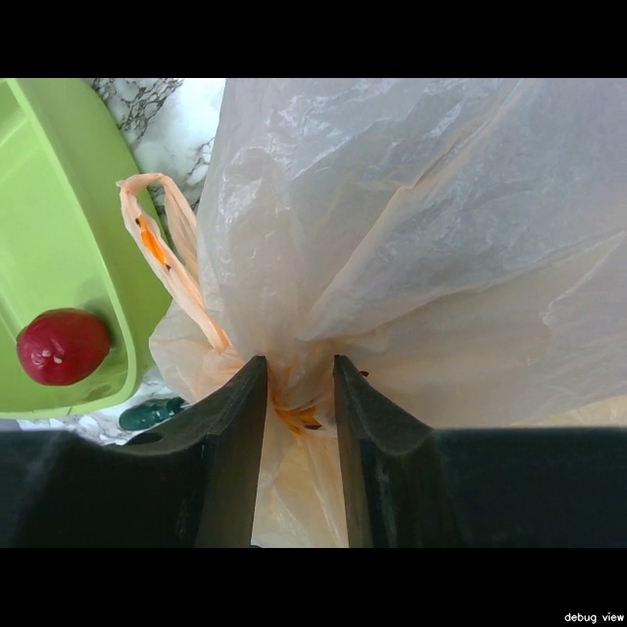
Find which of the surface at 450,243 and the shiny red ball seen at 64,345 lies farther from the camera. The shiny red ball seen at 64,345
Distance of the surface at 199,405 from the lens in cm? 9.6 cm
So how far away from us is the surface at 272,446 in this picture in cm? 14.9 cm
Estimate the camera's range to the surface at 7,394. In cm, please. 43.7 cm
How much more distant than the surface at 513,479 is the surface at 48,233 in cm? 35.6 cm
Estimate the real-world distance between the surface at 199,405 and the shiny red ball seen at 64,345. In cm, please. 30.9 cm
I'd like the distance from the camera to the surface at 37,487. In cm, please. 3.1 cm
